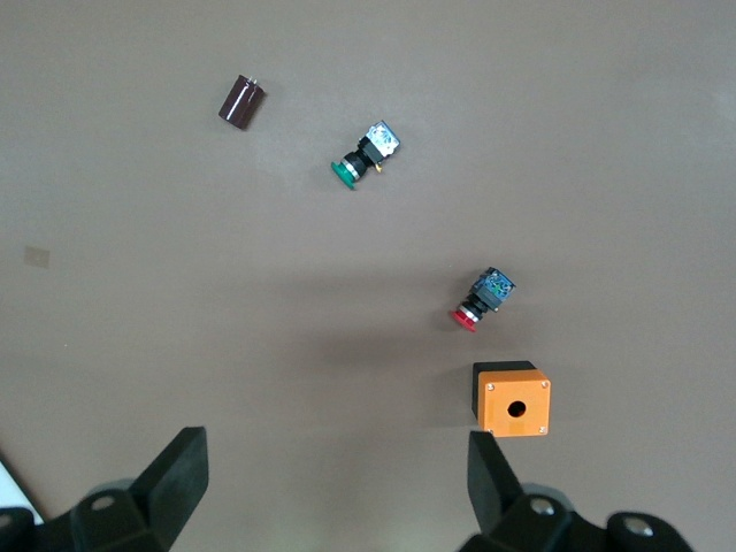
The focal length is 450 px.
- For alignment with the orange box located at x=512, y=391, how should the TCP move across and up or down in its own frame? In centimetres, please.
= 18.0 right; 11.5 down
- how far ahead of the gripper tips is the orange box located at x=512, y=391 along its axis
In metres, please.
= 0.345
